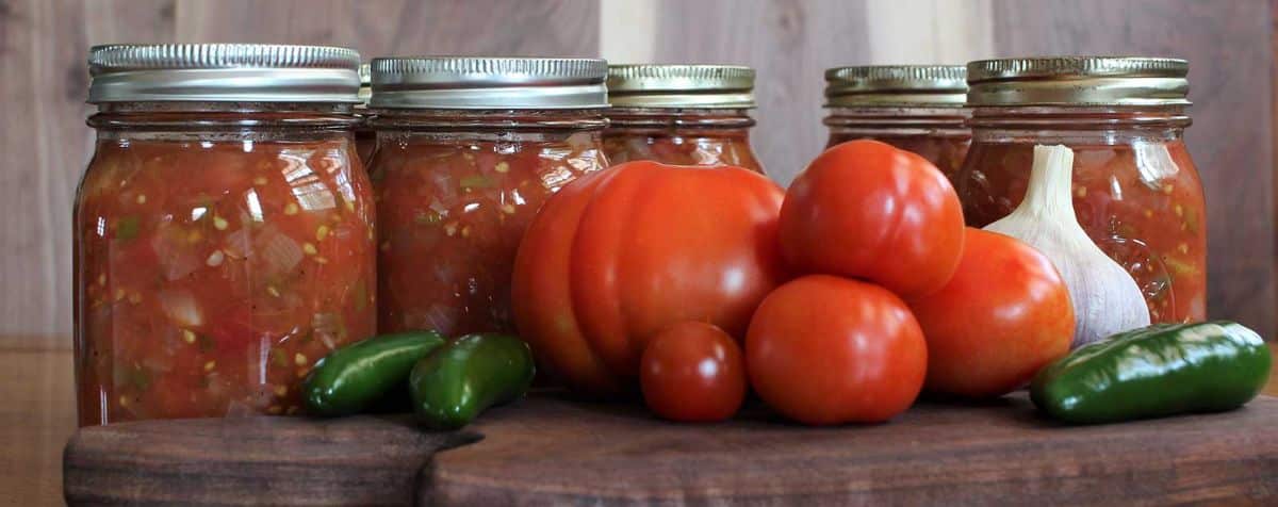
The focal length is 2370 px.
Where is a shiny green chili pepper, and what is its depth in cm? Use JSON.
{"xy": [364, 372], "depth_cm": 61.9}
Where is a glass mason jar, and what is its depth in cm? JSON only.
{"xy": [217, 229], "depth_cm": 62.2}
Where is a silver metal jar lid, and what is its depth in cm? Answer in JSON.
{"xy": [222, 71], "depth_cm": 62.1}
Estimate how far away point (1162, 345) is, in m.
0.626
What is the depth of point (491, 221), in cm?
68.1
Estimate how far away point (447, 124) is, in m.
0.682
